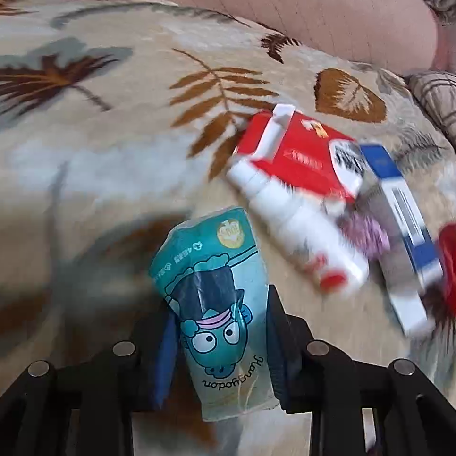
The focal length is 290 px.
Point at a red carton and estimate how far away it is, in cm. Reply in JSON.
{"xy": [299, 161], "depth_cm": 17.2}
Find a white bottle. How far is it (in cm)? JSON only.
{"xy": [299, 230], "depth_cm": 15.0}
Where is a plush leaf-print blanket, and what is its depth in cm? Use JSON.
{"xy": [11, 187], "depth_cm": 11.8}
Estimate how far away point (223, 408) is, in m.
0.089
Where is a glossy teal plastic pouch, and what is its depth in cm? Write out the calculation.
Location: (219, 306)
Endpoints: (178, 332), (267, 301)
Apparent span = √((267 − 178)² + (332 − 301)²) = 94 px
True span ≈ 3.3 cm
Distance = focal length × true span ÷ apparent span = 290 × 3.3 ÷ 94 = 10.2 cm
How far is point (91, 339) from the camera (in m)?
0.104
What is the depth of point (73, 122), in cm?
15.0
